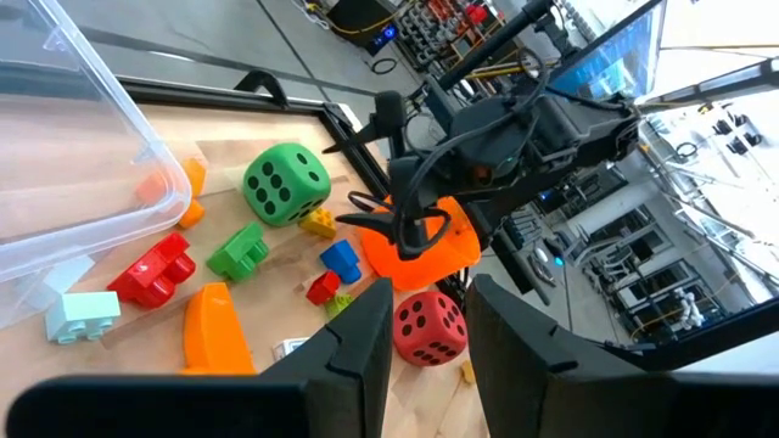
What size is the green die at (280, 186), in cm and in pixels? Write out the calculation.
True span ≈ 10.4 cm
Edge pixels: (252, 208), (317, 158)
Span in pixels = √((317 − 252)² + (208 − 158)²) = 82 px
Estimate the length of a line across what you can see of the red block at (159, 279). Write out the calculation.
True span ≈ 3.8 cm
Edge pixels: (141, 258), (172, 294)
Span in pixels = √((172 − 141)² + (294 − 258)²) = 48 px
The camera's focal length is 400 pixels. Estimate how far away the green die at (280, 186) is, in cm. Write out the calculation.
Depth = focal length × true span / span in pixels = 400 × 10.4 / 82 = 50.7 cm
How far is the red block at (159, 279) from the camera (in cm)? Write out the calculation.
Depth = focal length × true span / span in pixels = 400 × 3.8 / 48 = 31.7 cm
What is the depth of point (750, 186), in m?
4.543
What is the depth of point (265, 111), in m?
0.648
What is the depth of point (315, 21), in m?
4.439
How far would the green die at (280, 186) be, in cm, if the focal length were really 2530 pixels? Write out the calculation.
Depth = focal length × true span / span in pixels = 2530 × 10.4 / 82 = 320.9 cm
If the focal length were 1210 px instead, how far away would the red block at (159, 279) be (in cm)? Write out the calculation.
Depth = focal length × true span / span in pixels = 1210 × 3.8 / 48 = 95.8 cm
